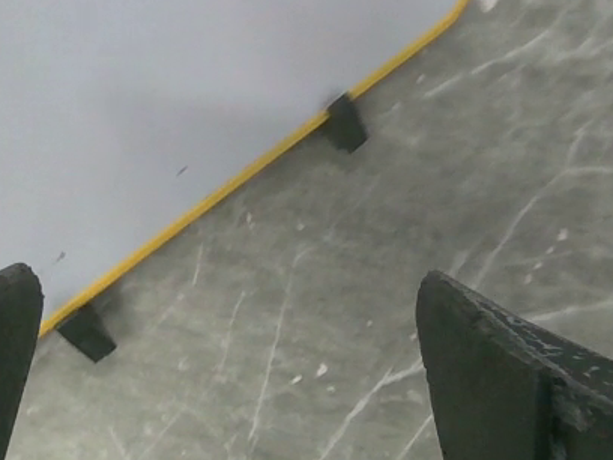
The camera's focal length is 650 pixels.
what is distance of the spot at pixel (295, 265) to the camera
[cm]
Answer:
33.0 cm.
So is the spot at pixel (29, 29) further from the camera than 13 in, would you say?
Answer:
Nope.
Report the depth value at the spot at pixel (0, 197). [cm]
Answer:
23.6 cm.
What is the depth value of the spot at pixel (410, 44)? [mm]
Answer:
321 mm.
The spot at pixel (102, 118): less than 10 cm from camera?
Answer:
Nope.
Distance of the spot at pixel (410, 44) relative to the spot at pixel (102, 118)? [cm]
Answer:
15.9 cm.
